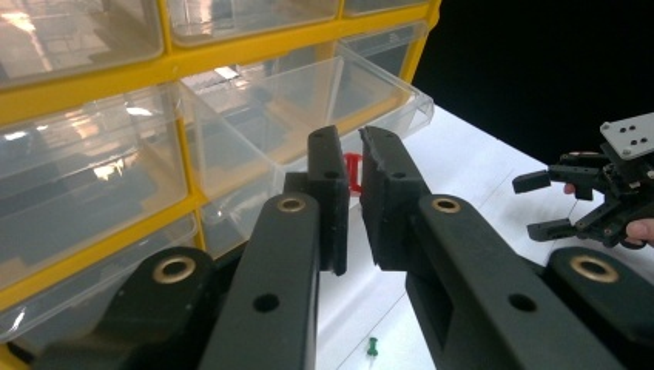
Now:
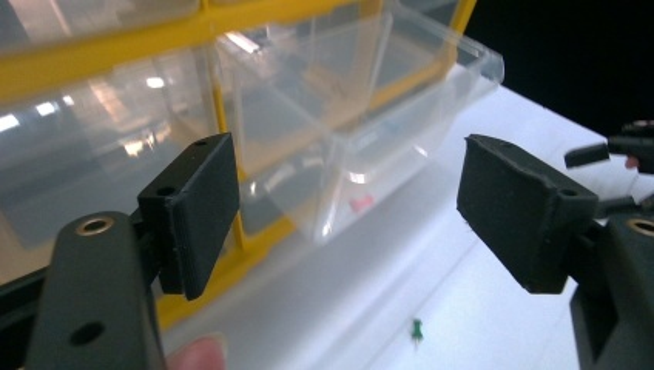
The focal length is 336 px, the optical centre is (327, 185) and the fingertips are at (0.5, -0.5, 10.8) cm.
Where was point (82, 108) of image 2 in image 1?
[54, 133]
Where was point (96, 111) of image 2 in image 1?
[67, 136]
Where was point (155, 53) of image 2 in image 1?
[122, 90]
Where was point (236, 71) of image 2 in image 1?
[196, 105]
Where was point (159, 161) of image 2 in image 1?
[127, 185]
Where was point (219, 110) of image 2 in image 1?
[182, 138]
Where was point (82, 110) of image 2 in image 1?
[53, 134]
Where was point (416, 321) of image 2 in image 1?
[372, 338]
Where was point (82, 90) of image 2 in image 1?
[55, 118]
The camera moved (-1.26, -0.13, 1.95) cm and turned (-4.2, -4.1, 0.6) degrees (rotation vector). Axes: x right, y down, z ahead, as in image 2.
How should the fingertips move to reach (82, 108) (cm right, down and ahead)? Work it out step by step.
Same point in image 1: (54, 133)
Lens distortion: small
Corrected for the turn = (54, 133) rotated by (4.2, 4.1, -0.6) degrees = (88, 114)
Shift in x = 88 - 82 = 6 px, too small to triangulate
Depth ≈ 12.5 cm
Right of the camera = (x - centre x) * depth / focal length = (82 - 327) * 12.5 / 336 = -9.1 cm
Down from the camera = (y - centre y) * depth / focal length = (108 - 185) * 12.5 / 336 = -2.9 cm
Offset = (right, down, depth) - fingertips = (-9.1, -2.9, 12.5) - (0.5, -0.5, 10.8) = (-9.6, -2.4, 1.7) cm
Would the fingertips close on that exact spot? no
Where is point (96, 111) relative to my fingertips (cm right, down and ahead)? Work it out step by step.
Same point in image 1: (67, 136)
Lens distortion: small
Corrected for the turn = (67, 136) rotated by (4.2, 4.1, -0.6) degrees = (100, 116)
Shift in y = 116 - 111 = 5 px, too small to triangulate
Depth ≈ 12.9 cm
Right of the camera = (x - centre x) * depth / focal length = (96 - 327) * 12.9 / 336 = -8.9 cm
Down from the camera = (y - centre y) * depth / focal length = (111 - 185) * 12.9 / 336 = -2.8 cm
Offset = (right, down, depth) - fingertips = (-8.9, -2.8, 12.9) - (0.5, -0.5, 10.8) = (-9.4, -2.3, 2.1) cm
Would the fingertips close on that exact spot? no
